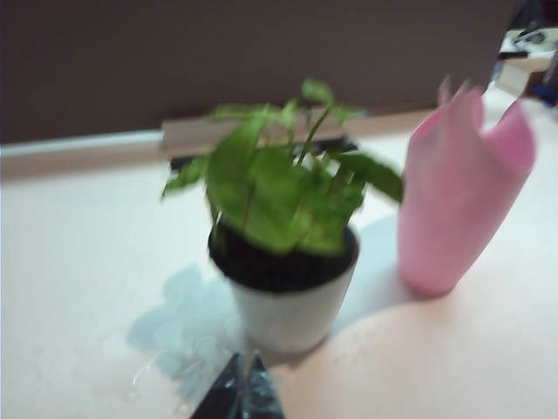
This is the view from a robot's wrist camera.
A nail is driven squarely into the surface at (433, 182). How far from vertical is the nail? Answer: About 88°
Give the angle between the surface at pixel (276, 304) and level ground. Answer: About 77°
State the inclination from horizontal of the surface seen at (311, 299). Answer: About 80°
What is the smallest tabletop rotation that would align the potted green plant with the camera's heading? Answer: About 10°
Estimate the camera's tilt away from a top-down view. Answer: About 54°
